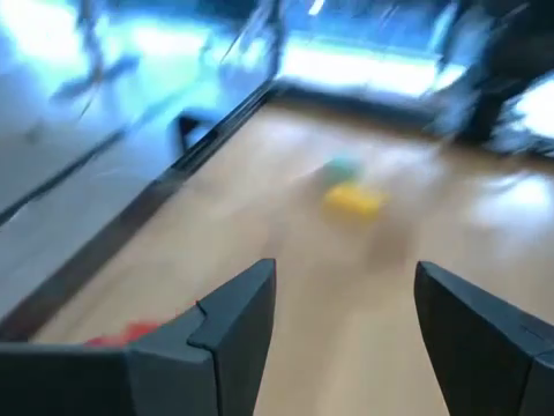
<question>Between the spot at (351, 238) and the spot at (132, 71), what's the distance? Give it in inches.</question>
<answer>116.9 inches</answer>
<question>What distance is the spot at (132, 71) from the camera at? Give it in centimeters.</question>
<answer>292.7 centimeters</answer>
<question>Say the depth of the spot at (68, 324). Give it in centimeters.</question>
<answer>33.6 centimeters</answer>
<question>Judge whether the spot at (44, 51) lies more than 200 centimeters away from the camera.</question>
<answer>yes</answer>
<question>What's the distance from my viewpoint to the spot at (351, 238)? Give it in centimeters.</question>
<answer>42.1 centimeters</answer>
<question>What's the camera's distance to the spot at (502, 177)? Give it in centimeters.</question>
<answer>51.7 centimeters</answer>
